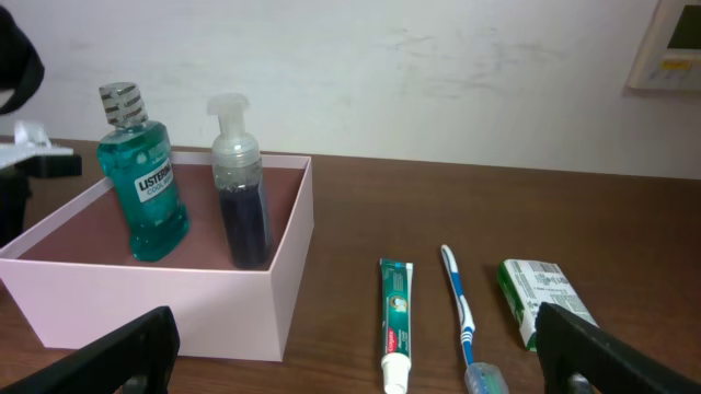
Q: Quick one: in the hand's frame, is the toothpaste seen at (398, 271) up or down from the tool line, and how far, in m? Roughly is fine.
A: Go 0.14 m down.
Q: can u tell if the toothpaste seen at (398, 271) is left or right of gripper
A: The answer is right.
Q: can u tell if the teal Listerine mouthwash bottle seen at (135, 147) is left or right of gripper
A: The answer is left.
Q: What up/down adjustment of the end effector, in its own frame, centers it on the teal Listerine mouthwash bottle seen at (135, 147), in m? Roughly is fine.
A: It's 0.02 m down.
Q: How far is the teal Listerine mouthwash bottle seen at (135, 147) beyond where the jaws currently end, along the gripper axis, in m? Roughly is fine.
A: 0.24 m.
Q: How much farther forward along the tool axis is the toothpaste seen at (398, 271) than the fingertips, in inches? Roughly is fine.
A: That'd be 8 in.
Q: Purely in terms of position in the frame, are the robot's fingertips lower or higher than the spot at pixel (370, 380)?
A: In the frame, the robot's fingertips appear higher than the spot at pixel (370, 380).
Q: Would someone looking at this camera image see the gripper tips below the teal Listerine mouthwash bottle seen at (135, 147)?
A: Yes.
